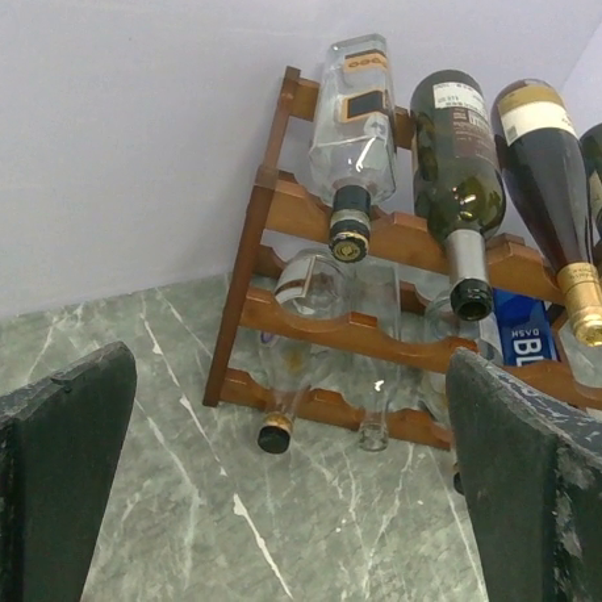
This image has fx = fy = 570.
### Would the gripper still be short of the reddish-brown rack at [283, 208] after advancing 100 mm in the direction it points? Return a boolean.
true

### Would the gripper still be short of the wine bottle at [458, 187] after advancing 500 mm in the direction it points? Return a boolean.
false

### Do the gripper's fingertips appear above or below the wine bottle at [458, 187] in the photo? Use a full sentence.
In the photo, the gripper's fingertips are below the wine bottle at [458, 187].

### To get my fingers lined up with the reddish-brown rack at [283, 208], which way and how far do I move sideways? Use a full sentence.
The lateral offset of the reddish-brown rack at [283, 208] from the gripper fingertips is 1.7 cm left.

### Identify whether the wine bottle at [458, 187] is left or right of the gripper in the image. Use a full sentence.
From the hand's current position, the wine bottle at [458, 187] is to the right.

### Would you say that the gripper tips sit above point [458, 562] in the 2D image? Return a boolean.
True.

